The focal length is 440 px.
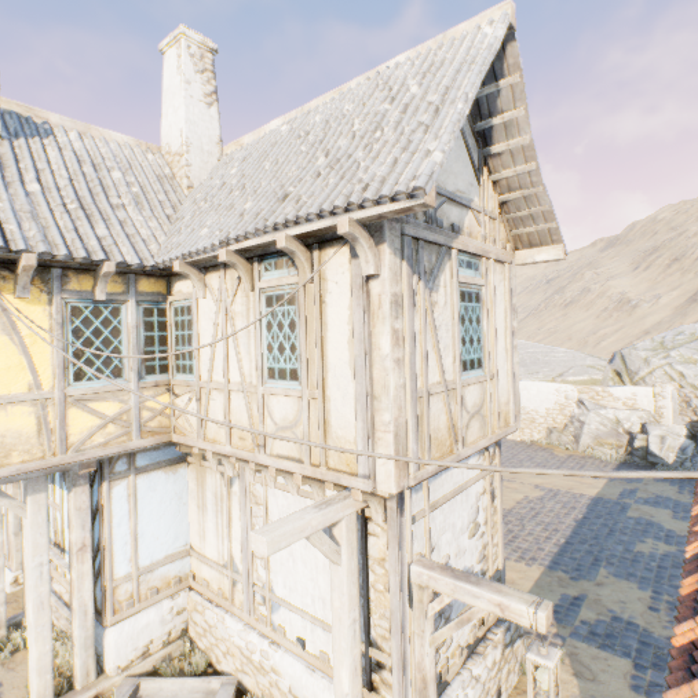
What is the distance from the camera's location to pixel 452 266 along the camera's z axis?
5.98m

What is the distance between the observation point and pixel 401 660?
5.52 meters

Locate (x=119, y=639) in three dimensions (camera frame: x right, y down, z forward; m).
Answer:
(-3.83, 4.82, 7.41)

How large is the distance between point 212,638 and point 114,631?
5.29 feet

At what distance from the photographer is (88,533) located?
7.16 m

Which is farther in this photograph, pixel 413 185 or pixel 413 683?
pixel 413 683

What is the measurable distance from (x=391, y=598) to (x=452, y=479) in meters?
1.74

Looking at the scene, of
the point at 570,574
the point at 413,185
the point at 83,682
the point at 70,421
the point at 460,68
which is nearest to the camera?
the point at 413,185

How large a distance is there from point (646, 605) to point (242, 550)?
328 inches

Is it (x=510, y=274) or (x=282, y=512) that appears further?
(x=510, y=274)

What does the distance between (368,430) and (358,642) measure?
2.82m

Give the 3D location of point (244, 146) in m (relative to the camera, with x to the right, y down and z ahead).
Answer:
(-2.24, -4.33, 9.21)

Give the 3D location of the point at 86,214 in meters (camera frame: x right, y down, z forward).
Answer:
(-4.16, -2.14, 6.80)

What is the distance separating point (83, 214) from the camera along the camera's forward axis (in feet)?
22.1

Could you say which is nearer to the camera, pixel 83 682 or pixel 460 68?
pixel 460 68

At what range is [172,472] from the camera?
8343mm

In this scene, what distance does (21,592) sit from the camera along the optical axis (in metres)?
10.3

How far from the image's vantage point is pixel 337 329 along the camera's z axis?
17.0ft

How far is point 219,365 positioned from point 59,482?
477 centimetres

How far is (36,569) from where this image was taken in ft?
21.8

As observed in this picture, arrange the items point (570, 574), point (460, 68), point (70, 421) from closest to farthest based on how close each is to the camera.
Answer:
point (460, 68)
point (70, 421)
point (570, 574)

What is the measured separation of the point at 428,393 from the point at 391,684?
370cm

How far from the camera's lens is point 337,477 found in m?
5.22
